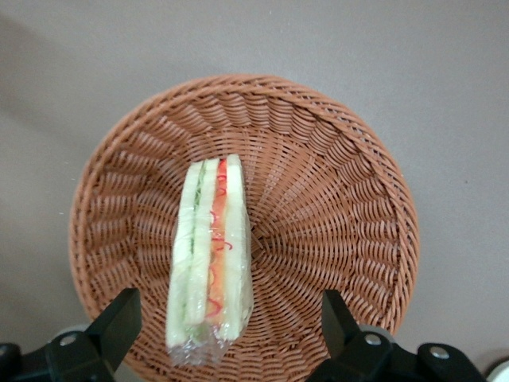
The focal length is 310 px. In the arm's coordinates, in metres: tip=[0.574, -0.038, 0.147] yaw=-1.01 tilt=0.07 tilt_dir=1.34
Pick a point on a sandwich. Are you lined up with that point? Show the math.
Sandwich: at (211, 255)
Going straight down, the gripper lands at: (242, 260)
Offset right in the picture ≈ -0.022 m
Offset up in the picture ≈ 0.005 m
Picture right, in the arm's axes = (cos(yaw), sin(yaw)) = (cos(-1.01), sin(-1.01)) = (0.532, -0.847)
Picture up, in the arm's axes = (-sin(yaw), cos(yaw)) = (0.847, 0.532)
Move = offset right × picture right + offset up × picture up = -0.022 × (0.532, -0.847) + 0.005 × (0.847, 0.532) = (-0.007, 0.021) m
New position = tip + move = (0.574, -0.038) + (-0.007, 0.021) = (0.567, -0.017) m
Length of the move = √((-0.007)² + 0.021²) = 0.022 m
Lined up (within 0.02 m)? 0.022 ≥ 0.02, so no
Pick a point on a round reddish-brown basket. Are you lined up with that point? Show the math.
Round reddish-brown basket: at (334, 200)
Going straight down, the gripper lands at: (242, 260)
Offset right in the picture ≈ 0.079 m
Offset up in the picture ≈ 0.032 m
Picture right, in the arm's axes = (cos(yaw), sin(yaw)) = (cos(-1.01), sin(-1.01)) = (0.532, -0.847)
Picture up, in the arm's axes = (-sin(yaw), cos(yaw)) = (0.847, 0.532)
Move = offset right × picture right + offset up × picture up = 0.079 × (0.532, -0.847) + 0.032 × (0.847, 0.532) = (0.069, -0.050) m
New position = tip + move = (0.574, -0.038) + (0.069, -0.050) = (0.643, -0.088) m
Length of the move = √(0.069² + (-0.050)²) = 0.085 m
Lined up (within 0.02 m)? 0.085 ≥ 0.02, so no
